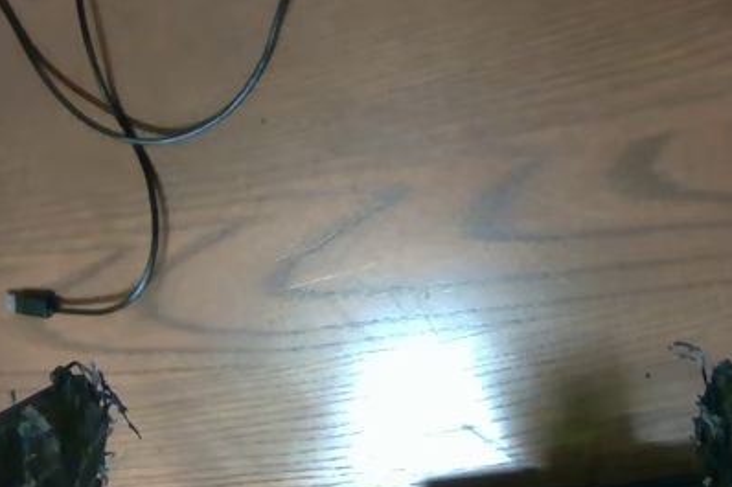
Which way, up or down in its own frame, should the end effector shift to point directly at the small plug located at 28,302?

It's down in the gripper's frame.

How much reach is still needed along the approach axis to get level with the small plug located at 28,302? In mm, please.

About 282 mm.

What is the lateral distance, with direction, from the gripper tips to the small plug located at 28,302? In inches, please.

It's 10.1 in to the left.

